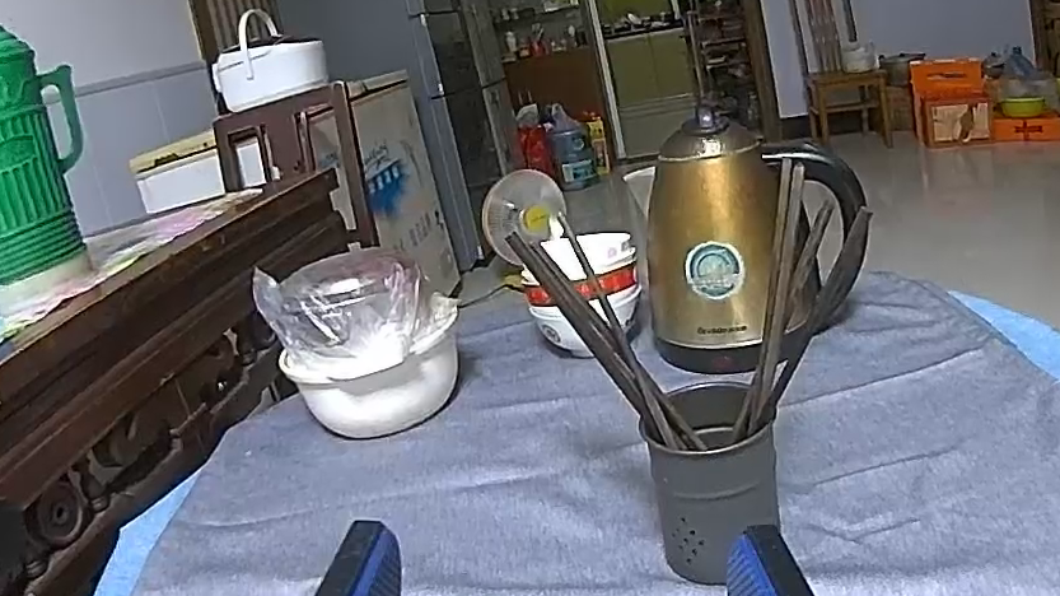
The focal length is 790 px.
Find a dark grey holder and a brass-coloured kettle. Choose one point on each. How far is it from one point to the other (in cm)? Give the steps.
Dark grey holder: pixel (723, 489), depth ≈ 42.2 cm
Brass-coloured kettle: pixel (709, 242), depth ≈ 66.8 cm
Gap across the image ≈ 17.0 cm
Depth gap = 66.8 - 42.2 = 24.6 cm
Distance = √(gap across the image² + depth gap²) = √(17.0² + 24.6²) = 29.9 cm
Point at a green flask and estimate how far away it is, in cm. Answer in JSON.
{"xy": [9, 167], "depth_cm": 67.1}
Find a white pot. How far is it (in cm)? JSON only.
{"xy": [250, 75], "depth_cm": 192.8}
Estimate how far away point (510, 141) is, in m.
4.132
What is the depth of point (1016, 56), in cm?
404.6
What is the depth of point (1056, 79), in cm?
384.2
